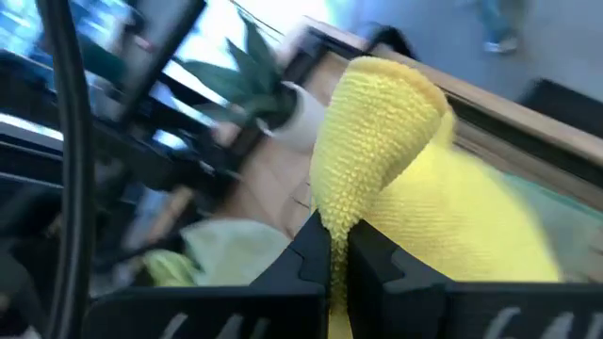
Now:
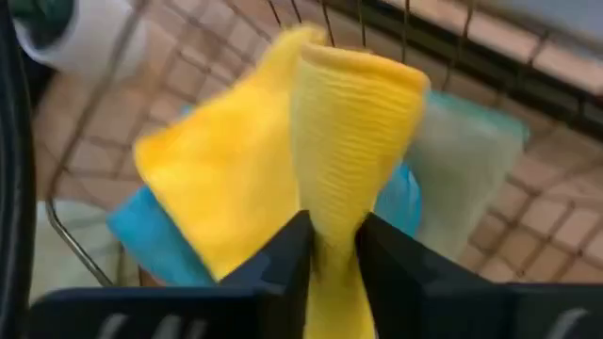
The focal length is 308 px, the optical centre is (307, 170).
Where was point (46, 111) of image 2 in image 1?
[252, 162]
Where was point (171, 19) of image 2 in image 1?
hidden
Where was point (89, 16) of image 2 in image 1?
[302, 111]
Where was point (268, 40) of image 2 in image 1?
hidden
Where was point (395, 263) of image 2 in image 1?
on the gripper
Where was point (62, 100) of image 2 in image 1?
[263, 156]
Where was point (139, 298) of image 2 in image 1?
on the gripper
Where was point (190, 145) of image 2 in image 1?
hidden
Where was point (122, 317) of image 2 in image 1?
on the gripper
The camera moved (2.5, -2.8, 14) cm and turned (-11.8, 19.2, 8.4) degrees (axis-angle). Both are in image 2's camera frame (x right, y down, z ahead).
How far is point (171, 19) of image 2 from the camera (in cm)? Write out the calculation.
Match in image 1: hidden, so can't triangulate
Depth by eye ≈ 34.4 cm
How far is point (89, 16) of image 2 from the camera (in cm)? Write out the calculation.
Match in image 1: (302, 111)
Lens distortion: small
Corrected for the turn = (302, 111) rotated by (11.8, -19.2, -8.4) degrees = (175, 44)
Shift in x = 175 - 89 = 86 px
Pixels from centre = 175 - 307 = -132 px
Depth = (focal length · move right - pixels from centre · move ahead) / shift = (308 · 2.5 - (-132) · 14) / 86 = (770 - (-1848)) / 86 = 2618 / 86 = 30.4 cm
